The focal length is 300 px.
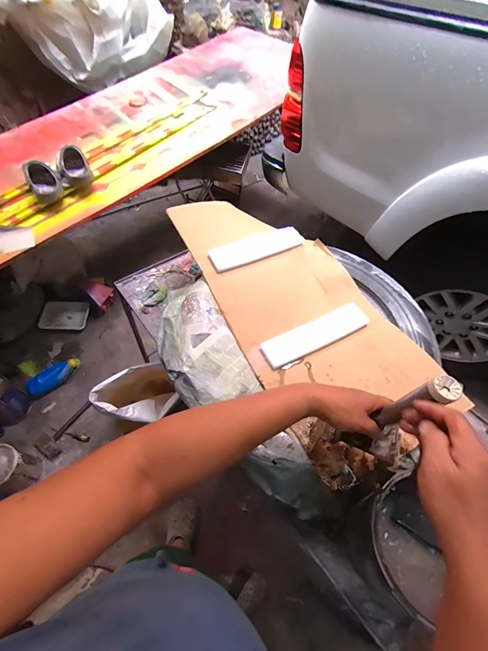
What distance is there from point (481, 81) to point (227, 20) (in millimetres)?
1709

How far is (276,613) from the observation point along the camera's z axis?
1112 mm

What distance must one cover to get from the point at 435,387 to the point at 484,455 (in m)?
0.083

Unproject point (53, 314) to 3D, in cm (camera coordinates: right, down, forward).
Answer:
(-115.9, -6.4, 182.1)

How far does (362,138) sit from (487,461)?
50.64 inches

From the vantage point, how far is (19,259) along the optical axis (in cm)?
147.7

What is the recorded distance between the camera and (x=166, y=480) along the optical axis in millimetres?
331

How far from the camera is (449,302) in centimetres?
141.9

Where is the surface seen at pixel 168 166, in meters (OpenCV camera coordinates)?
(-0.352, -0.743, 1.401)

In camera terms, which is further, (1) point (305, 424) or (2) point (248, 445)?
(1) point (305, 424)

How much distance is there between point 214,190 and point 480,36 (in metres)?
1.729

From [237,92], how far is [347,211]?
874 millimetres

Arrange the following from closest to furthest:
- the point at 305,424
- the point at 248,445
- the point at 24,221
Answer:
1. the point at 248,445
2. the point at 305,424
3. the point at 24,221

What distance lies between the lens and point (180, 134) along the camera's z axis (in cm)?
142.8

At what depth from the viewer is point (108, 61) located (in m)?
1.722

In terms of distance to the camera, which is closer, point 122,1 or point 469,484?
point 469,484

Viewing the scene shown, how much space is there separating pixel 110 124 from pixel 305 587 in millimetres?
2190

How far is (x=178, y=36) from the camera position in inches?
71.05

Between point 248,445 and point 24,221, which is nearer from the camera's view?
point 248,445

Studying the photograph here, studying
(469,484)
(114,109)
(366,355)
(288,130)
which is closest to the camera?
(469,484)

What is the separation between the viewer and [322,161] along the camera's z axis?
4.369ft

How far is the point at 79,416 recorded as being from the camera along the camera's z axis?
60.55 inches

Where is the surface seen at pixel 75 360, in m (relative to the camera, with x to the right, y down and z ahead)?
(-0.965, 0.202, 1.723)
